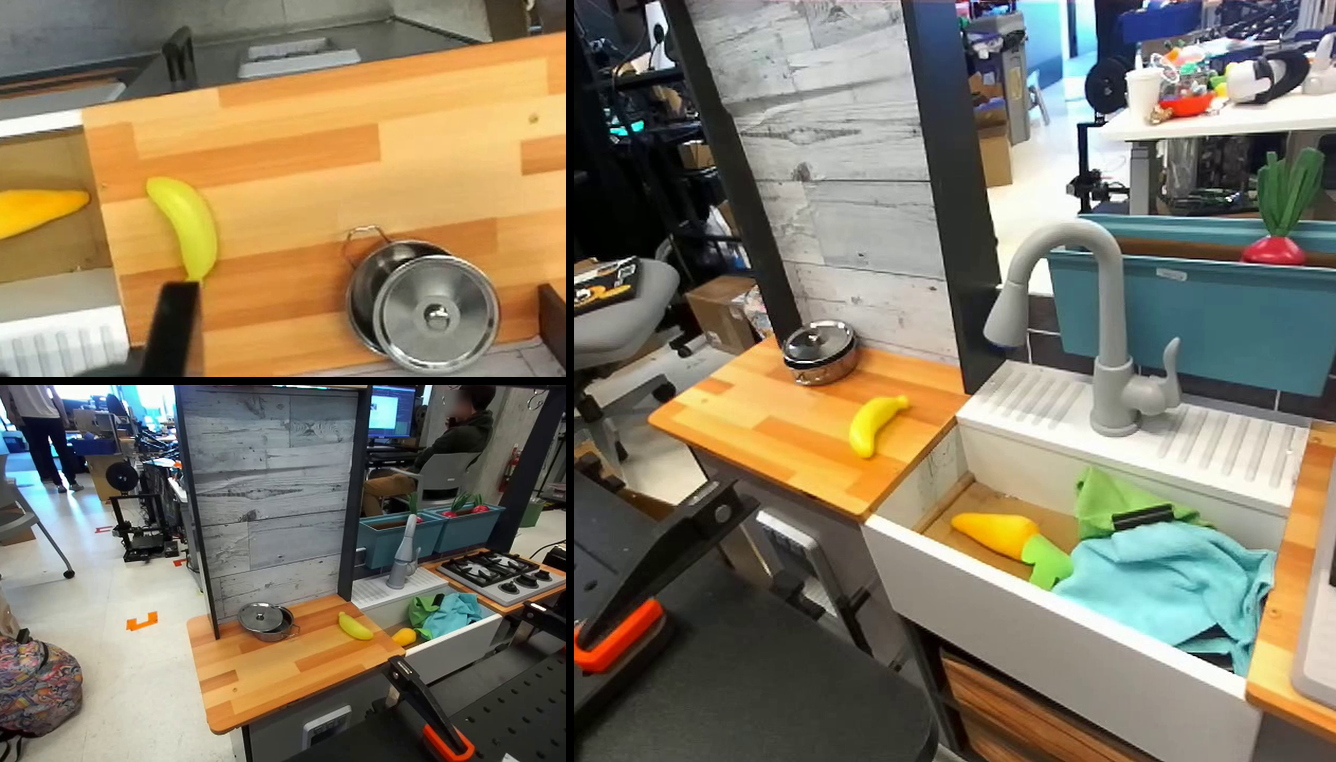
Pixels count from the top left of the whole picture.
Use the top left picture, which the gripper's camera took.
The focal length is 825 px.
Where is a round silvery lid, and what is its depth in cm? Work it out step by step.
Location: (458, 334)
Endpoints: (374, 314), (499, 314)
Apparent span = 499 − 374 = 125 px
Physical span ≈ 9.3 cm
Distance = focal length × physical span / apparent span = 825 × 9.3 / 125 = 61.4 cm
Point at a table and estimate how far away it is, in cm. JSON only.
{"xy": [301, 116], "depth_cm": 63.1}
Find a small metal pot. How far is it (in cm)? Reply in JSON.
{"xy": [367, 297], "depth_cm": 64.6}
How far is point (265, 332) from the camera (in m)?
0.679
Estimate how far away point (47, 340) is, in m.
0.684
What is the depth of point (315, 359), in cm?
68.7
